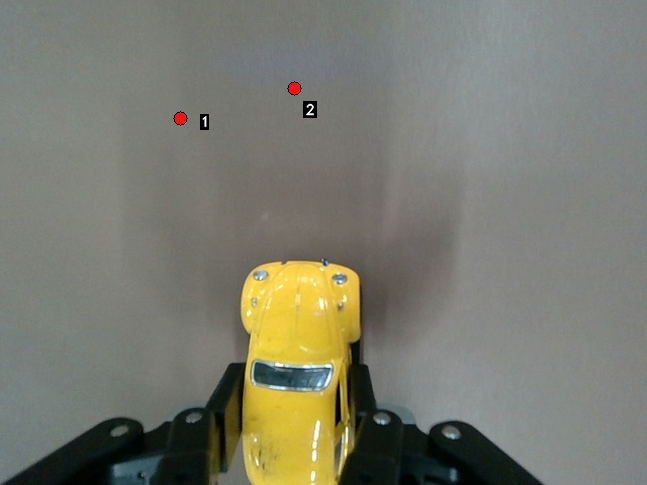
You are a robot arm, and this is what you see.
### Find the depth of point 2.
Looks like 152 millimetres.

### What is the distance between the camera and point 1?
Looks like 160 millimetres.

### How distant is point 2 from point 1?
Around 49 millimetres.

